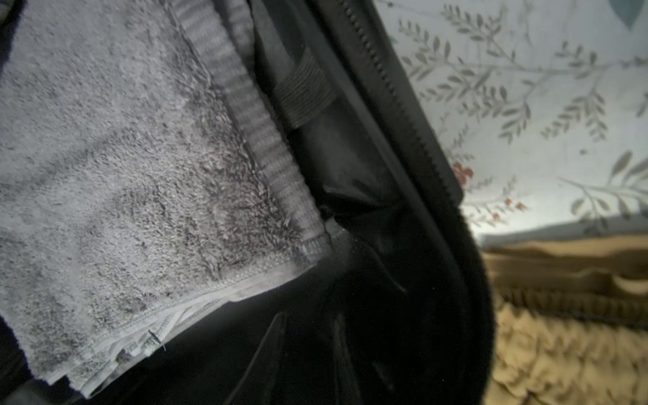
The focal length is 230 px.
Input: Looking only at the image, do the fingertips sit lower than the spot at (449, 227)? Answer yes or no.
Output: Yes.
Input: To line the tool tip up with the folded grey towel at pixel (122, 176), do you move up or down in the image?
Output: Move up in the image.
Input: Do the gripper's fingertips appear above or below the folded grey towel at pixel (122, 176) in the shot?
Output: The gripper's fingertips appear below the folded grey towel at pixel (122, 176) in the shot.
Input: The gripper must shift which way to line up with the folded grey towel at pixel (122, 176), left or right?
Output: Pretty sure it's left.
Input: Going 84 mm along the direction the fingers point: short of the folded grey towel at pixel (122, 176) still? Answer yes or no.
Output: No
